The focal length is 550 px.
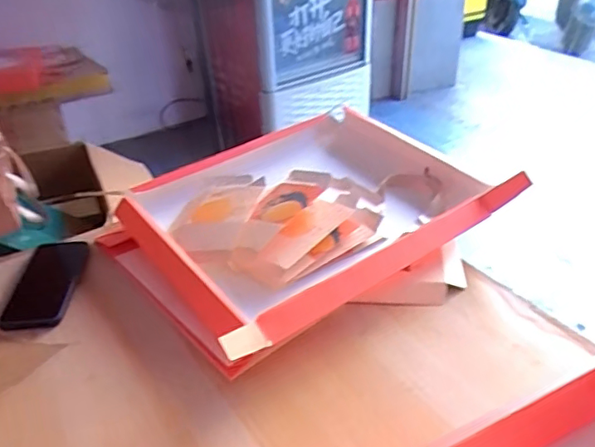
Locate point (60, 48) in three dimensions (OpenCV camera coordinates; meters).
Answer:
(-0.937, -0.690, 2.201)

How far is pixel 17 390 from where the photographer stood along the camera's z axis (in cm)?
58.6

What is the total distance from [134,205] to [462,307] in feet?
1.535

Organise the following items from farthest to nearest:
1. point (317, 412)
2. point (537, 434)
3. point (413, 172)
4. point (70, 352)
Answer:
point (413, 172), point (70, 352), point (317, 412), point (537, 434)

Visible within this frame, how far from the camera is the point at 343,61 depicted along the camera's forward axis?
9.070 ft

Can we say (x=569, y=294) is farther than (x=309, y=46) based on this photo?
No

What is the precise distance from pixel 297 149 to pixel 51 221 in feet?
3.152

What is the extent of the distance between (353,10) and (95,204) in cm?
159.0

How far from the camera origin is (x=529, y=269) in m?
2.020

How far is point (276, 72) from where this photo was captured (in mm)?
2581

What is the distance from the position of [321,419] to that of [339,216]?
280 mm

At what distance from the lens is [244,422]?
21.46 inches

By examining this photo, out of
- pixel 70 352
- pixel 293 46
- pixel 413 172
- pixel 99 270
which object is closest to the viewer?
pixel 70 352

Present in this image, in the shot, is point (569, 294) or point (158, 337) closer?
point (158, 337)

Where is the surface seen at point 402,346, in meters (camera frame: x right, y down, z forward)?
(0.119, 0.139, 0.623)

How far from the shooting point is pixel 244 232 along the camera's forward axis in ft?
2.322

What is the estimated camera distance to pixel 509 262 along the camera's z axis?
202.9 centimetres

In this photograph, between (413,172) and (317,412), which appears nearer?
(317,412)

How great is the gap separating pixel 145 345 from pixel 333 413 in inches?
9.11

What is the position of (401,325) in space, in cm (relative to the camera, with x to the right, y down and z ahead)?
(12.2, 12.0, 65.0)

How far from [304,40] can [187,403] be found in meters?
2.232

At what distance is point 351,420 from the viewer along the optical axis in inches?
21.44

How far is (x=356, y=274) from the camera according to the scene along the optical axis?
652 mm
